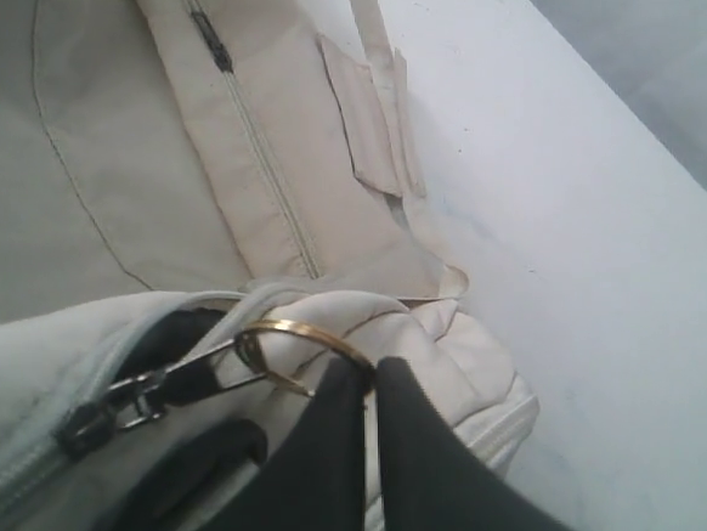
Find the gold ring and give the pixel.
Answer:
[290,328]

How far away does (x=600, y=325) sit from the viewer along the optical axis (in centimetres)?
47.7

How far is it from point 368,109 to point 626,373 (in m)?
0.283

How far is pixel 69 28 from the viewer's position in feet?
1.046

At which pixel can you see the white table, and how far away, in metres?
(601, 284), 0.494 metres

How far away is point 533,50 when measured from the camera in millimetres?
564

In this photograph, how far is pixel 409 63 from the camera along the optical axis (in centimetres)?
47.9

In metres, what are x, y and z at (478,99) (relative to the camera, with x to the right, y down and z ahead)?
(0.105, -0.141, 0.503)

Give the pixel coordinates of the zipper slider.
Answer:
(117, 405)

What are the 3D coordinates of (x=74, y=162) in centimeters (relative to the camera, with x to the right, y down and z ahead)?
(-14.3, -5.3, 31.0)

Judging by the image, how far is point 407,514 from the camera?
0.069 metres

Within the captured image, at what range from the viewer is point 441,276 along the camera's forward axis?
0.401 m

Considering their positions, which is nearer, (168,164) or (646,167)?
(168,164)

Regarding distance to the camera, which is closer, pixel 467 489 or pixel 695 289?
pixel 467 489

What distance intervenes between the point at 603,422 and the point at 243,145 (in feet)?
1.052

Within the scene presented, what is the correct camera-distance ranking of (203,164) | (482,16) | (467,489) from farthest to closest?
(482,16), (203,164), (467,489)

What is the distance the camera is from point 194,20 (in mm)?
361

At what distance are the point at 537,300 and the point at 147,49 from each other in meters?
0.319

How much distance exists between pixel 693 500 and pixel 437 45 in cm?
40.7

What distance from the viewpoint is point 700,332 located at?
1.733ft
